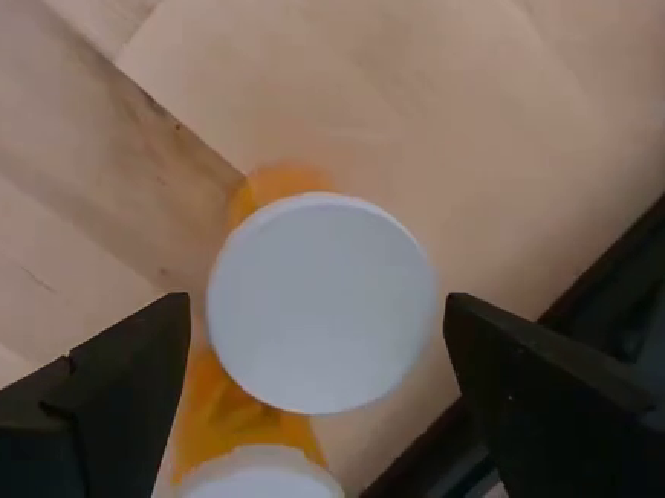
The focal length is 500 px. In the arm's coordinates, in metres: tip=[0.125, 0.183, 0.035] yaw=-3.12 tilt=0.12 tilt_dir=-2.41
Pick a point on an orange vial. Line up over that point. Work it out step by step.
Orange vial: at (323, 303)
Where the gripper would land: (323, 307)
Offset right in the picture ≈ -0.004 m
Offset up in the picture ≈ 0.012 m
Picture right, in the arm's axes = (cos(yaw), sin(yaw)) = (cos(-3.12), sin(-3.12)) = (-1.000, -0.022)
Picture up, in the arm's axes = (-sin(yaw), cos(yaw)) = (0.022, -1.000)
Move = offset right × picture right + offset up × picture up = -0.004 × (-1.000, -0.022) + 0.012 × (0.022, -1.000) = (0.004, -0.012) m
New position = tip + move = (0.125, 0.183) + (0.004, -0.012) = (0.129, 0.171) m
Distance to move = √(0.004² + (-0.012)²) = 0.013 m
Already lined up (within 0.02 m)? 0.013 < 0.02, so yes
